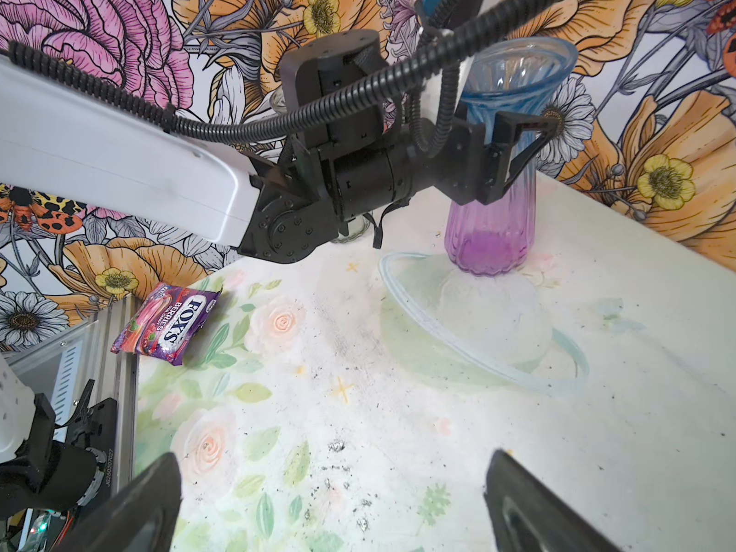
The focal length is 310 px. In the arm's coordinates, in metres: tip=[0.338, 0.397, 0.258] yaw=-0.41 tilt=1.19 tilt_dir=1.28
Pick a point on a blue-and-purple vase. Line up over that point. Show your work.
Blue-and-purple vase: pixel (492, 229)
Spot straight below the gripper: (403, 538)
Error right in the image ≈ 0.148 m
Error up in the image ≈ 0.259 m
Image right, in the arm's axes = (cos(yaw), sin(yaw)) = (cos(-0.41), sin(-0.41)) = (0.917, -0.399)
Image up, in the arm's axes = (-sin(yaw), cos(yaw)) = (0.399, 0.917)
Move = error right * image right + error up * image up = 0.148 * (0.917, -0.399) + 0.259 * (0.399, 0.917) = (0.239, 0.178) m
New position = tip + move = (0.338, 0.397) + (0.239, 0.178) = (0.577, 0.575) m
Length of the move = sqrt(0.239^2 + 0.178^2) = 0.298 m
Lined up already (within 0.02 m)? 0.298 >= 0.02, so no
